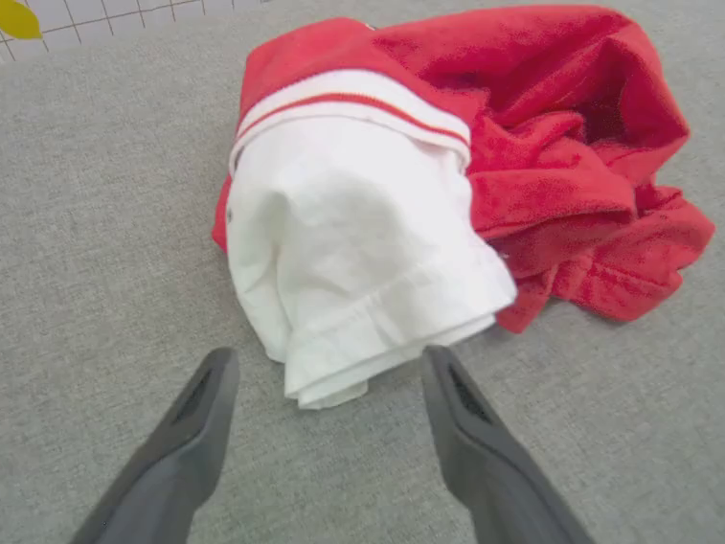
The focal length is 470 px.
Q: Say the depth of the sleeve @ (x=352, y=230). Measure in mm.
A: 122
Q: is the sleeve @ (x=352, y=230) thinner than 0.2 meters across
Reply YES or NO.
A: YES
